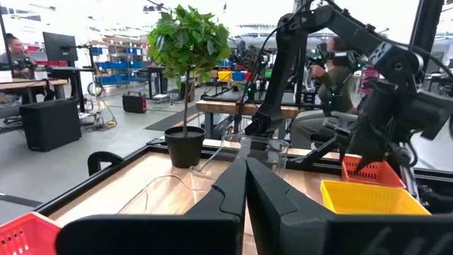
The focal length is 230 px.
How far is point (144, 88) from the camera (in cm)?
593.6
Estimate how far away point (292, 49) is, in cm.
58.9
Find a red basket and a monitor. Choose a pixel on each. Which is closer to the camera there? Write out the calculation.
Red basket: pixel (29, 233), depth ≈ 36.1 cm
Monitor: pixel (60, 42), depth ≈ 389.5 cm
Comparison: 36.1 < 389.5
Closer to the camera: red basket
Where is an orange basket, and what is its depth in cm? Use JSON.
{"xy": [376, 174], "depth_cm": 62.9}
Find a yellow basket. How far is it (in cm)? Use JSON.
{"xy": [350, 198], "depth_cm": 47.7}
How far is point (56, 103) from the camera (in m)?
3.25
